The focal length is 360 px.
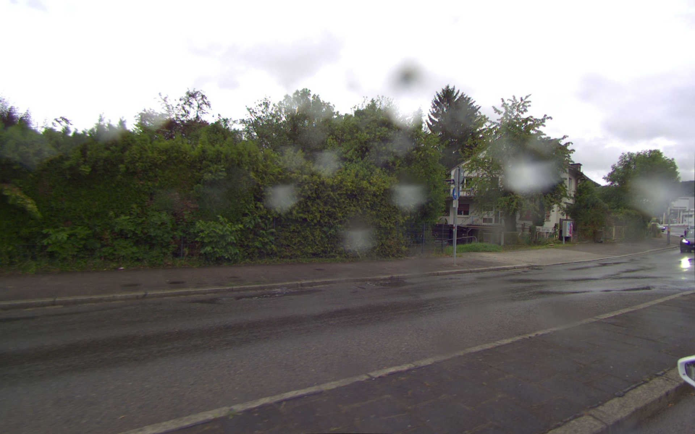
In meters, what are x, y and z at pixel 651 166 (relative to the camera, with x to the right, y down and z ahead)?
(28.23, -4.82, 33.35)

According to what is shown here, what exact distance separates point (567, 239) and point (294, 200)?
2510cm

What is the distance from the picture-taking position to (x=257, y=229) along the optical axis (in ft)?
34.5

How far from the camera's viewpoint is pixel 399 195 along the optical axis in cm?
1354

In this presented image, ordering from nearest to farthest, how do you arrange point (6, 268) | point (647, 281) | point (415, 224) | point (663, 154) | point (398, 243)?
1. point (6, 268)
2. point (647, 281)
3. point (398, 243)
4. point (415, 224)
5. point (663, 154)

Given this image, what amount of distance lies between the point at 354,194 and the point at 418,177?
149 inches

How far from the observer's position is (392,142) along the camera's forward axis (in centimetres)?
1526

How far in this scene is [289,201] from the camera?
35.5 ft

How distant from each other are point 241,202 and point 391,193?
5.53 meters

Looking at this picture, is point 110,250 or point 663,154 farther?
point 663,154

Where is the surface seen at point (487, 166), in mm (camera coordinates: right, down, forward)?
(11912, -4446, 30882)

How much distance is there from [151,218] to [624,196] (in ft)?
137

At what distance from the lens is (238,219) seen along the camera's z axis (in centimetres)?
1017

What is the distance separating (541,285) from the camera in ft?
28.3

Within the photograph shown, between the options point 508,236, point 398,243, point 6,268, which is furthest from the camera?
point 508,236

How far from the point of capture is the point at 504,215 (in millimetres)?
29990

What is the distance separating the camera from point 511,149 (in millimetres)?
28529

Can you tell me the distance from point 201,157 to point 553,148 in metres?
25.2

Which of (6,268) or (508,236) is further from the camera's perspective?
(508,236)

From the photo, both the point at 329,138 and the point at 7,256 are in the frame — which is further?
the point at 329,138

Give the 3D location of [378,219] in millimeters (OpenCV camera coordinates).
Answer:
(1009, 3, 12703)

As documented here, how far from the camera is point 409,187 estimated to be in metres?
14.9

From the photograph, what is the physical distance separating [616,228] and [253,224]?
106 feet
